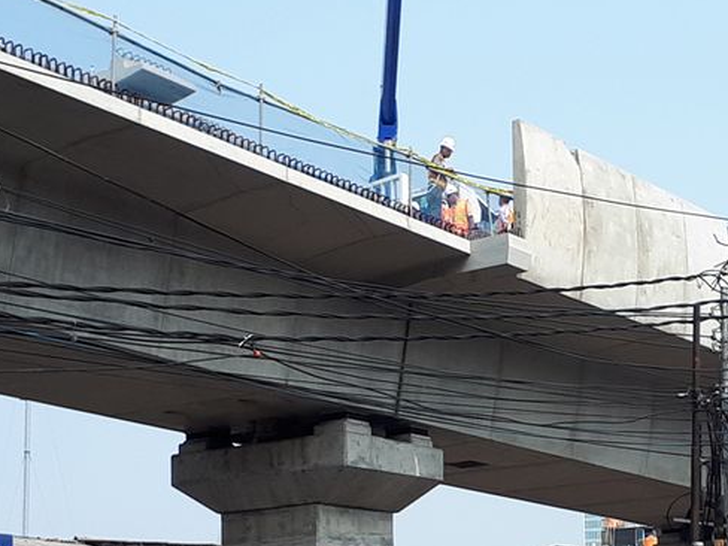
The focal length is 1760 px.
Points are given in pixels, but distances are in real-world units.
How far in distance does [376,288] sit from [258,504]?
4396 millimetres

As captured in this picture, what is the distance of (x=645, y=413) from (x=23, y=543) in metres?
14.7

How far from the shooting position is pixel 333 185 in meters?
20.3

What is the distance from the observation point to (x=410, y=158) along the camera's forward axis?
21.8 m

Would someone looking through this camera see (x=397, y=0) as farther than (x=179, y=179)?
Yes

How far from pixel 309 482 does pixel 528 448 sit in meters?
3.91

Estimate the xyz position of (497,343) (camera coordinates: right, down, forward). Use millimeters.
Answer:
(1934, 1028, 25594)

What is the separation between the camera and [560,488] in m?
30.8

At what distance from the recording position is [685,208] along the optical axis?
1076 inches

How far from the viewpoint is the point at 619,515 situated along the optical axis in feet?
114

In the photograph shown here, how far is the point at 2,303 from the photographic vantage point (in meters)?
18.5

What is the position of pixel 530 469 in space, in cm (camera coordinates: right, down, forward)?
(270, 319, 2871)

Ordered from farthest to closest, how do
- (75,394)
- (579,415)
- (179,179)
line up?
(579,415) → (75,394) → (179,179)

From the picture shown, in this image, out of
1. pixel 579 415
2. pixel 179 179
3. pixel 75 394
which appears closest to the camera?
pixel 179 179

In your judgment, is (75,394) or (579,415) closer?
(75,394)

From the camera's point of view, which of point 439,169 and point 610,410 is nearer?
point 439,169

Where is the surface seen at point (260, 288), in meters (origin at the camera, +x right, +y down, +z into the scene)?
(-1.30, 0.20, 21.95)

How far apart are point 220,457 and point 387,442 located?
2.58 meters

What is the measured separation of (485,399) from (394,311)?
2.96 metres

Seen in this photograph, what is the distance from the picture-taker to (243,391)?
74.0 ft

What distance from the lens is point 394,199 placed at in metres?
21.4

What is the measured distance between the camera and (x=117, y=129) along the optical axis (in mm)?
17798

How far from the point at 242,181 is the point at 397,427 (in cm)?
666
